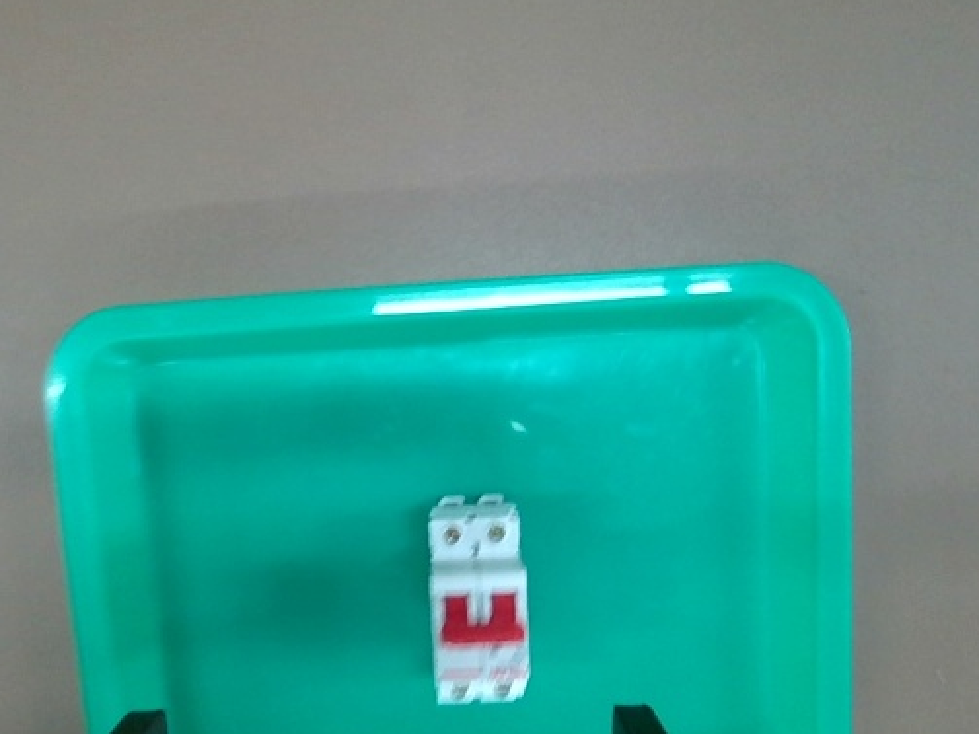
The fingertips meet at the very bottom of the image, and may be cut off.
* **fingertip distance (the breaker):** 12.0 cm
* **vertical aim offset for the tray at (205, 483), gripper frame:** 2.2 cm up
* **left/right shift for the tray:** 9.5 cm left
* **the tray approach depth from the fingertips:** 18.3 cm
